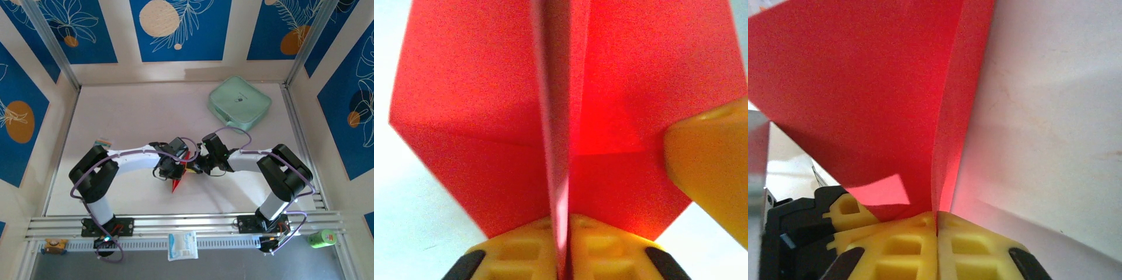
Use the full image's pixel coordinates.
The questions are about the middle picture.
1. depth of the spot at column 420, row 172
In this image, the depth of the spot at column 420, row 172 is roughly 7.7 centimeters.
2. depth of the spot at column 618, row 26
In this image, the depth of the spot at column 618, row 26 is roughly 7.7 centimeters.
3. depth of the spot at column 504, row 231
In this image, the depth of the spot at column 504, row 231 is roughly 8.7 centimeters.
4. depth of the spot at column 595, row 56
In this image, the depth of the spot at column 595, row 56 is roughly 7.9 centimeters.
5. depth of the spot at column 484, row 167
In this image, the depth of the spot at column 484, row 167 is roughly 8.1 centimeters.
